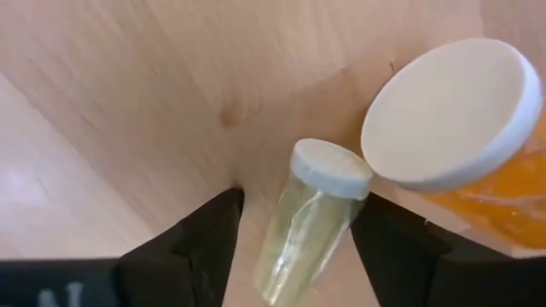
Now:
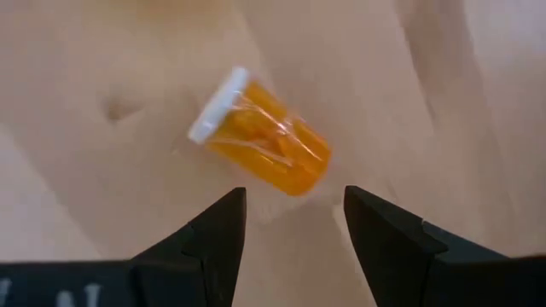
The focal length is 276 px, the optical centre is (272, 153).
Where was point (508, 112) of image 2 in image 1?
out of view
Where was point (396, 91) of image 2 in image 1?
out of view
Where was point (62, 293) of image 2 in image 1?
on the gripper
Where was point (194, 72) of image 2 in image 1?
[343, 69]
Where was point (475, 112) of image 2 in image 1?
out of view
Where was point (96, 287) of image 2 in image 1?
on the gripper
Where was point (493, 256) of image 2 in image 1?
on the gripper
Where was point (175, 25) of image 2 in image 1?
out of view
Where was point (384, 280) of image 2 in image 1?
on the gripper
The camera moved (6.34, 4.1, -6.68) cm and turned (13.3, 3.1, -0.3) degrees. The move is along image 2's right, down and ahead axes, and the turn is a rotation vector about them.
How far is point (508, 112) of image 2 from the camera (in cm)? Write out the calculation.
In image 1: out of view, so can't triangulate
Estimated depth ≈ 21.1 cm
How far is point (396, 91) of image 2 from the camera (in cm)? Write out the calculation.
In image 1: out of view, so can't triangulate
Estimated depth ≈ 18.8 cm
